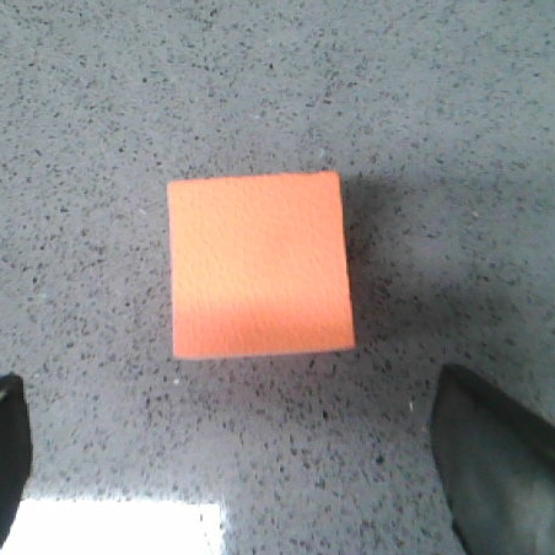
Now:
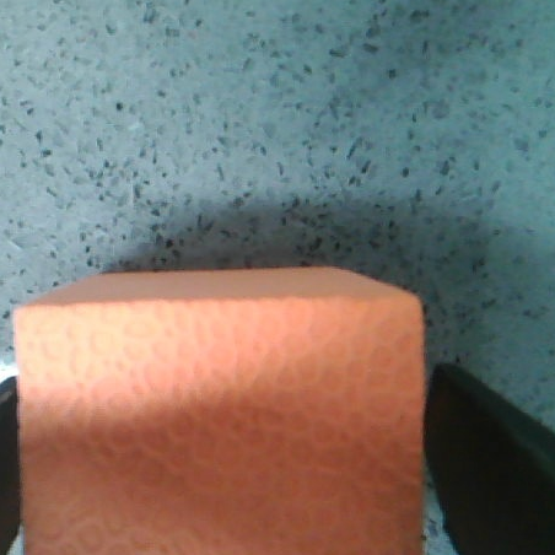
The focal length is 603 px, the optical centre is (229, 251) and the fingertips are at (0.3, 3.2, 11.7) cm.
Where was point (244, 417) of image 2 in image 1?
[265, 224]
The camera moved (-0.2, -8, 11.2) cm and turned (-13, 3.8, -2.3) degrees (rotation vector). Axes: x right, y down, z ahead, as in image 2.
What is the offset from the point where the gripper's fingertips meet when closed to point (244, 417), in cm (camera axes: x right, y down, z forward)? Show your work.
Same point in image 1: (265, 224)
Lens distortion: small
Corrected for the turn = (265, 224) rotated by (13, -3.8, 2.3) degrees = (229, 84)
Shift in y = 84 - 417 = -333 px
Pixels from centre = 84 - 251 = -167 px
Depth = (focal length * move down - pixels from centre * move ahead) / shift = (603 * (-8) - (-167) * 11.2) / (-333) = (-4824 - (-1870.4)) / (-333) = -2953.6 / (-333) = 8.9 cm
Right of the camera = (x - centre x) * depth / focal length = (244 - 229) * 8.9 / 603 = 0.2 cm
Down from the camera = (y - centre y) * depth / focal length = (417 - 251) * 8.9 / 603 = 2.5 cm
Offset = (right, down, depth) - fingertips = (0.2, 2.5, 8.9) - (0.3, 3.2, 11.7) = (-0.1, -0.7, -2.8) cm
Between the fingers? maybe
